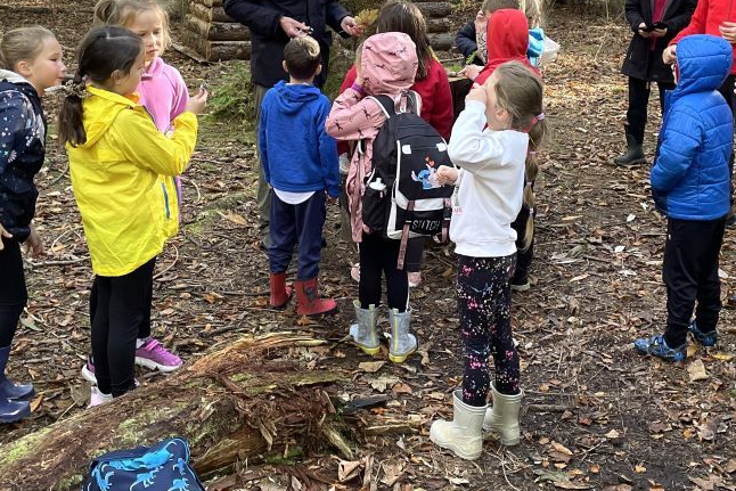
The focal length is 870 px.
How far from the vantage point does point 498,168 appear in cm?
354

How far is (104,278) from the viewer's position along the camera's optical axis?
396 centimetres

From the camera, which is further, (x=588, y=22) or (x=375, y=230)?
(x=588, y=22)

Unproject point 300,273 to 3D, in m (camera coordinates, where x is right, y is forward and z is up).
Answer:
(-0.37, 4.90, -0.15)

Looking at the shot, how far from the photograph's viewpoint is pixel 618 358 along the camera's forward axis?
4.66 m

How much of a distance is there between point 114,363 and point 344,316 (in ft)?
4.83

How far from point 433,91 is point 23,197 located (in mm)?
2302

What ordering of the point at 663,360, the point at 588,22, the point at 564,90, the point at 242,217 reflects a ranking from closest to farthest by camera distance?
the point at 663,360 < the point at 242,217 < the point at 564,90 < the point at 588,22

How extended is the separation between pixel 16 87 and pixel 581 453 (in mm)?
2959

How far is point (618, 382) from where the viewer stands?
4.47 meters

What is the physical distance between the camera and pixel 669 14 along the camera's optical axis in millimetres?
6707

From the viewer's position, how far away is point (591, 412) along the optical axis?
167 inches

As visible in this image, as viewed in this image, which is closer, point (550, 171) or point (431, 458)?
point (431, 458)

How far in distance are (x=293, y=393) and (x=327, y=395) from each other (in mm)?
167

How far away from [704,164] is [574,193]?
2652 millimetres

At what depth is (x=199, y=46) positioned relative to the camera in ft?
39.5

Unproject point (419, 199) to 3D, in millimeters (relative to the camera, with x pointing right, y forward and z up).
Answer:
(253, 4203, 223)

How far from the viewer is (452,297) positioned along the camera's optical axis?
5.29 m

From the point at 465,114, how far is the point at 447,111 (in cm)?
149

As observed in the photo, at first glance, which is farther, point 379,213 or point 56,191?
point 56,191

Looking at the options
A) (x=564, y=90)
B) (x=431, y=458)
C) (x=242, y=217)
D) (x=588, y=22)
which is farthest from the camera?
(x=588, y=22)

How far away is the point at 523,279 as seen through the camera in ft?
17.7

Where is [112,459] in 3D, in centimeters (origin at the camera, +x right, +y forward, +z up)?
(-91, 321, -76)
